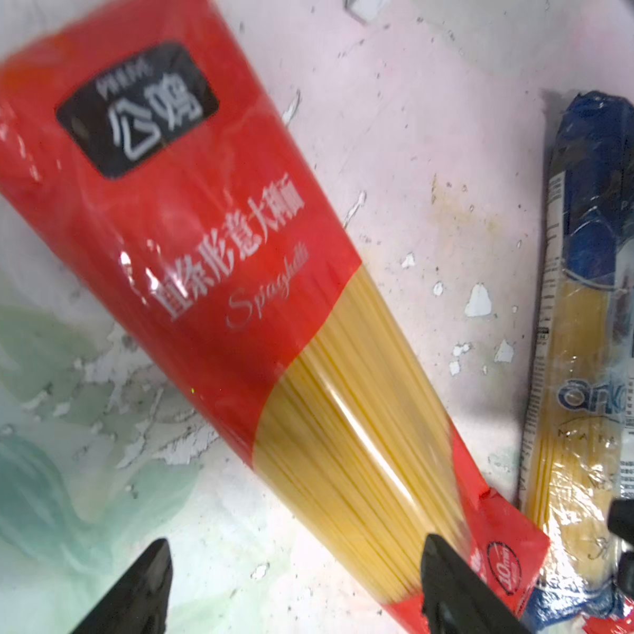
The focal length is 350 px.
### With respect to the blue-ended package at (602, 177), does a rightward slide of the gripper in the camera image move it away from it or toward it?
toward it

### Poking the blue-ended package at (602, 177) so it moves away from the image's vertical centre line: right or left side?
left

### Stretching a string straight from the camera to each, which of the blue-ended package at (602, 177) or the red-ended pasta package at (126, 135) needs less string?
the red-ended pasta package

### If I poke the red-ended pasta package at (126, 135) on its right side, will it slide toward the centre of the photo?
no

